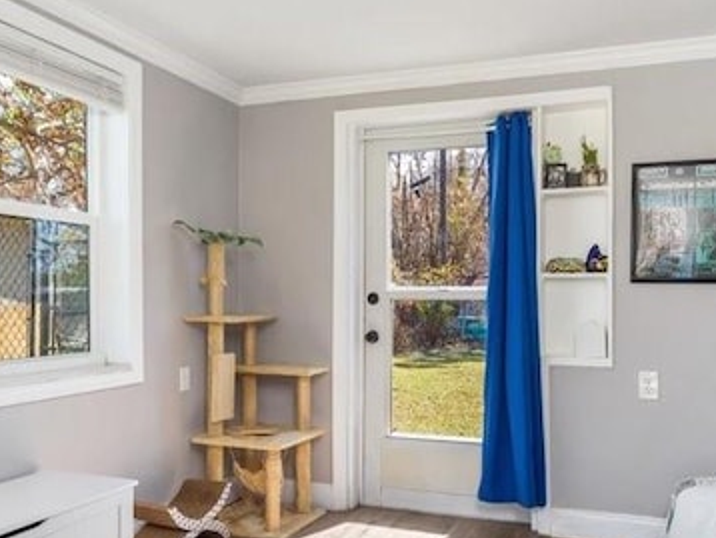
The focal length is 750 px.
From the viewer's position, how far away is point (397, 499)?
4.08 m

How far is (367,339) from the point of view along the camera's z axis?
13.7 feet

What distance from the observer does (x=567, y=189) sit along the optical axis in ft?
12.0

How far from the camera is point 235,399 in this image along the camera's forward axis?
13.4 feet

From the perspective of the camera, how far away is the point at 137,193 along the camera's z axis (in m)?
3.43

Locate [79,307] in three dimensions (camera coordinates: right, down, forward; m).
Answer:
(-1.23, 0.17, 3.33)

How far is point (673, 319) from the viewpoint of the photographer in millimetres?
3438

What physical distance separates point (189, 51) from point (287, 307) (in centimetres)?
142

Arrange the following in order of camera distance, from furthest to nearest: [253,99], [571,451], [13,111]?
[253,99], [571,451], [13,111]

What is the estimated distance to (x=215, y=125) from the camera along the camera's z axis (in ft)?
13.4

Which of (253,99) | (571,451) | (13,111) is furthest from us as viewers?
(253,99)

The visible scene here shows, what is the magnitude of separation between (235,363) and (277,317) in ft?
1.28

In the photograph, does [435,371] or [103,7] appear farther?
[435,371]

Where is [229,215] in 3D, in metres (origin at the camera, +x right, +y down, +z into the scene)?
(-0.72, -0.30, 4.22)

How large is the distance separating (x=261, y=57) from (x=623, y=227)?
191 centimetres

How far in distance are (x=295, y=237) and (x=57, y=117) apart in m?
1.41

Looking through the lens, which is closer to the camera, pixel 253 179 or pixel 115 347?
pixel 115 347

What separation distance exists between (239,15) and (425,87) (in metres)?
1.15

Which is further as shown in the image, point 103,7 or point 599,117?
point 599,117

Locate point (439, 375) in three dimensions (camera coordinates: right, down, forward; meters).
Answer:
(0.44, 0.57, 4.03)

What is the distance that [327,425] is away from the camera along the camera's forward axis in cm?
407

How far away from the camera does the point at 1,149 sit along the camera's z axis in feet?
9.71

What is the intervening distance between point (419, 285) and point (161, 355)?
1404mm
